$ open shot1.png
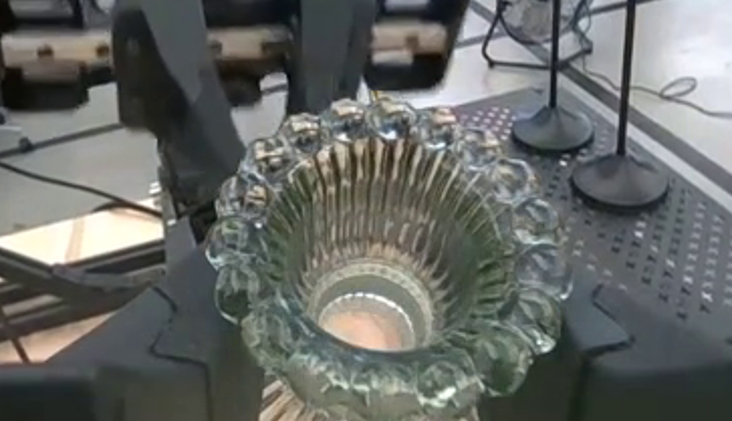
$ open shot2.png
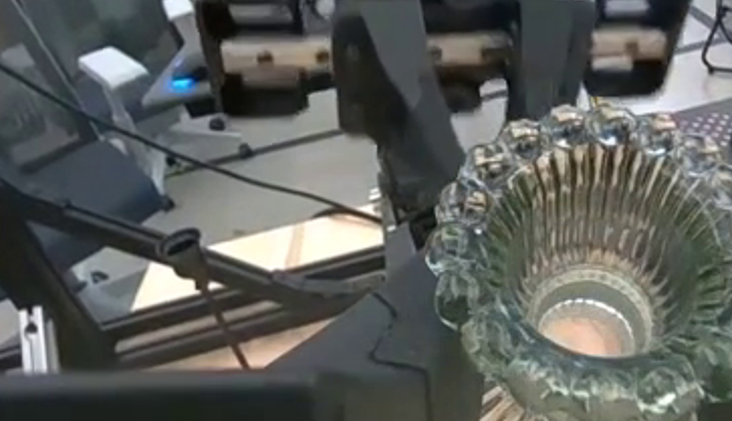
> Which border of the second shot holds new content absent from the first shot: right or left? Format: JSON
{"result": "left"}
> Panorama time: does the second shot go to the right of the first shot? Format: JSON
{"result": "no"}
